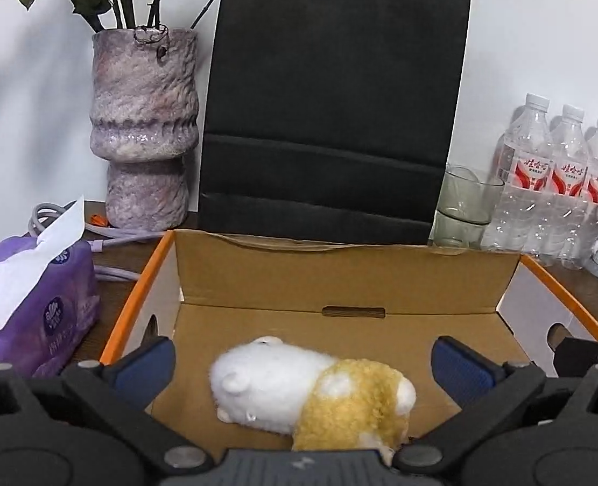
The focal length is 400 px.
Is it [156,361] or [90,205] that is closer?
[156,361]

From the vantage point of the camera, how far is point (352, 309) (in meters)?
0.36

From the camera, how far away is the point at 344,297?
0.35 m

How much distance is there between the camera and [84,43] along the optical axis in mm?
466

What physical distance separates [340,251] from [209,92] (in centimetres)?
20.6

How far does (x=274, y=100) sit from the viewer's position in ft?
1.26

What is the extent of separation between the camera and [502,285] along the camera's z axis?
1.176 ft

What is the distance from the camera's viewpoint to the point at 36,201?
1.882 feet

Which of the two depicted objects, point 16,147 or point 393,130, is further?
point 16,147

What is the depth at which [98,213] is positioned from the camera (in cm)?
49.8

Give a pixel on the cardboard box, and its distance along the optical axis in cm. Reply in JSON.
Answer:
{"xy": [339, 281], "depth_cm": 34.3}

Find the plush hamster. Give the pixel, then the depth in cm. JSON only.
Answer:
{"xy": [307, 391], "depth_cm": 20.4}

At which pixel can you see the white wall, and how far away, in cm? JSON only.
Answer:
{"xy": [576, 14], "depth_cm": 39.2}

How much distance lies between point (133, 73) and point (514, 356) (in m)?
0.46

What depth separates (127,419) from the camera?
0.07 meters

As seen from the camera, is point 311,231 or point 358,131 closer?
point 358,131

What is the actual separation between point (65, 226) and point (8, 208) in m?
0.48

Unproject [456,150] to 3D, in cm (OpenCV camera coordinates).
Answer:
(20.9, -12.3, 49.9)

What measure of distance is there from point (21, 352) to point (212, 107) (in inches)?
11.35

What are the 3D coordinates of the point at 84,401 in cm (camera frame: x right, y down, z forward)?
(-4.6, 3.4, 7.3)
